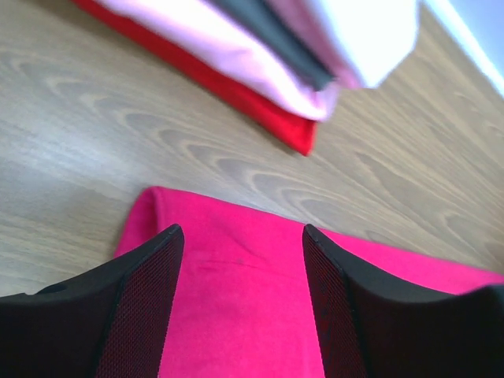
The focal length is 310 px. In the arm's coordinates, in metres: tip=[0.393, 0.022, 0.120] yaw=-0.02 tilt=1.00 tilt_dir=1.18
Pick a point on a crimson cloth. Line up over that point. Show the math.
Crimson cloth: pixel (242, 322)
Going straight down, the gripper lands at: (183, 221)
Offset right in the picture: about 0.051 m
Offset up in the picture: about -0.088 m
Picture right, in the arm's axes = (cos(yaw), sin(yaw)) = (cos(-0.02), sin(-0.02)) = (1.000, -0.020)
Picture up, in the arm's axes = (-sin(yaw), cos(yaw)) = (0.020, 1.000)
Move = offset right * picture right + offset up * picture up = 0.051 * (1.000, -0.020) + (-0.088) * (0.020, 1.000) = (0.049, -0.089) m
New position = tip + move = (0.393, 0.022) + (0.049, -0.089) = (0.442, -0.067) m
Length of the move = sqrt(0.049^2 + (-0.089)^2) = 0.102 m
Lined up before the move (within 0.02 m)? 0.102 >= 0.02, so no
